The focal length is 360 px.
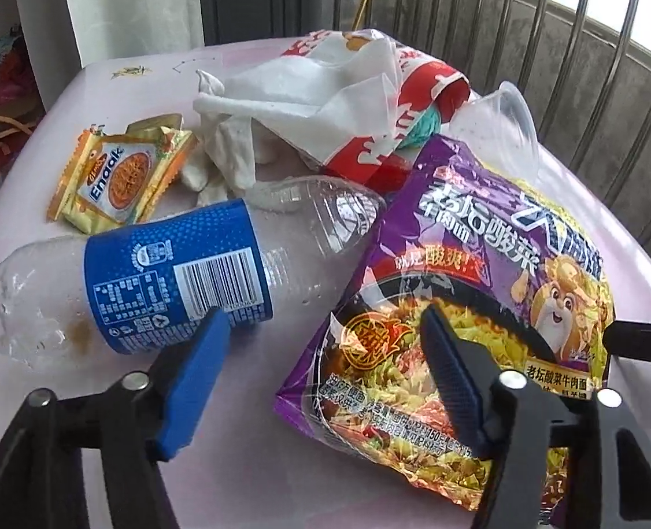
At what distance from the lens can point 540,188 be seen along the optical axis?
0.271 meters

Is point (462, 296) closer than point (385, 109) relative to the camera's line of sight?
Yes

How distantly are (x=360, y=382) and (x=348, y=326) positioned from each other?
23mm

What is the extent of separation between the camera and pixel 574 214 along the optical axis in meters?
0.251

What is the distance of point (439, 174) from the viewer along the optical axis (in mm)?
179

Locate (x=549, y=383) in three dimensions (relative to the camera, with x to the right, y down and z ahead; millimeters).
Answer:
(119, 67, 156)

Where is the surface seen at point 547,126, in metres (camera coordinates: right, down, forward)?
(0.670, -0.396, 0.860)

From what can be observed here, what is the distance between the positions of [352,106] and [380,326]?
139 mm

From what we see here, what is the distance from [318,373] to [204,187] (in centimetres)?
17.2

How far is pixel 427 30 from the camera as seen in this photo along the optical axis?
1257 millimetres

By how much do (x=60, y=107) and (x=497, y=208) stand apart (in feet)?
1.696

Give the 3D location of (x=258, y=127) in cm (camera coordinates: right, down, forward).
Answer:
(-4.7, -9.5, 23.2)

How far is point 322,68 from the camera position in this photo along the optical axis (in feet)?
0.841

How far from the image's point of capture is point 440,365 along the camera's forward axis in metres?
0.095

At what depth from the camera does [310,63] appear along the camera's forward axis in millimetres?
256

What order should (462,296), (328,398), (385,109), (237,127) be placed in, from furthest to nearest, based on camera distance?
(237,127)
(385,109)
(462,296)
(328,398)

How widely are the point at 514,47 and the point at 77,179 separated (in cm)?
122.1

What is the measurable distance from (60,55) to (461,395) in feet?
3.244

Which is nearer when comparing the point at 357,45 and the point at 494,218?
the point at 494,218

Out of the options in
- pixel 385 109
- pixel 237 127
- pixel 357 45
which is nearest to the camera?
pixel 385 109

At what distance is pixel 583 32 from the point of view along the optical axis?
2.089 feet

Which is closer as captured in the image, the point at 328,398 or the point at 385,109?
the point at 328,398

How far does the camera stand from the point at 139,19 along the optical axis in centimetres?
56.8
